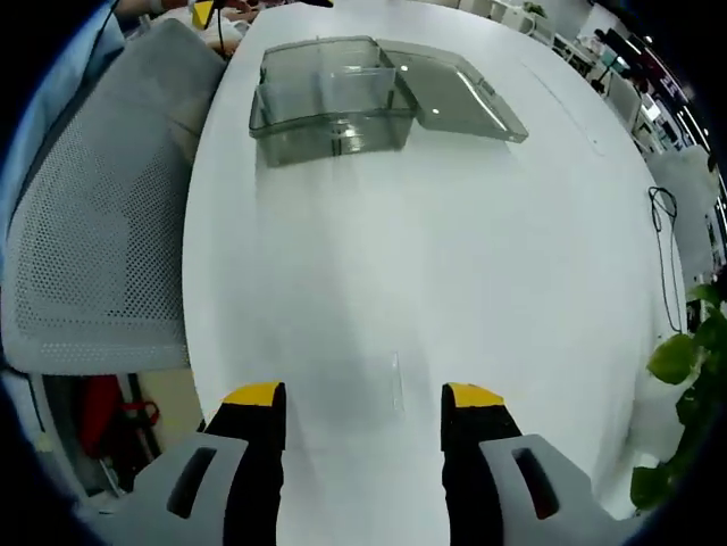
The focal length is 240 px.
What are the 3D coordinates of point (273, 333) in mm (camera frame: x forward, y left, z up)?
(141, 57, -35)

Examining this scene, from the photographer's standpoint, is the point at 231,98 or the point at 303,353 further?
the point at 231,98

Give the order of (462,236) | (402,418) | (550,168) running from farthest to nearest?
(550,168) → (462,236) → (402,418)

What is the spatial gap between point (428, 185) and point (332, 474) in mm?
219

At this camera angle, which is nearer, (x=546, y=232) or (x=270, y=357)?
(x=270, y=357)

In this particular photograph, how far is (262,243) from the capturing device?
0.501 feet

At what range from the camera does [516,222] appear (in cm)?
16.6

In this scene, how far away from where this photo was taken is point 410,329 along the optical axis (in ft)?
0.476

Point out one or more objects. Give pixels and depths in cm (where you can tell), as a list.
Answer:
- box (365, 97): 18.8 cm
- thin clear strip (394, 381)

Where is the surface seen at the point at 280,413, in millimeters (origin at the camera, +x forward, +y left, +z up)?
(85, 35, -56)

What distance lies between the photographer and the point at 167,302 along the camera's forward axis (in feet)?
0.474

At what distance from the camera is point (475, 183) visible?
0.564 feet

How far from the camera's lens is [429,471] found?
4.85 inches

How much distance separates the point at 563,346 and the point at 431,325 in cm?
13.0

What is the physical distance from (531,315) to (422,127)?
18.3cm

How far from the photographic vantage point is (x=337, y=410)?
0.132m

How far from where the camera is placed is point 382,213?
16.1cm
